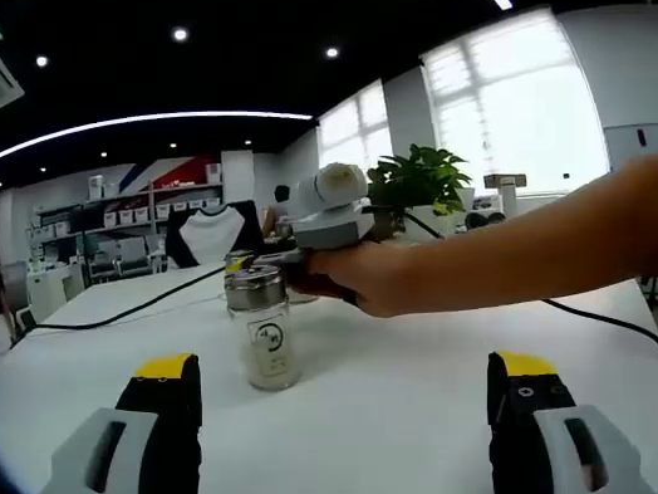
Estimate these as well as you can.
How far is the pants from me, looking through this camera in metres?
I can't tell, because I don't see any pants.
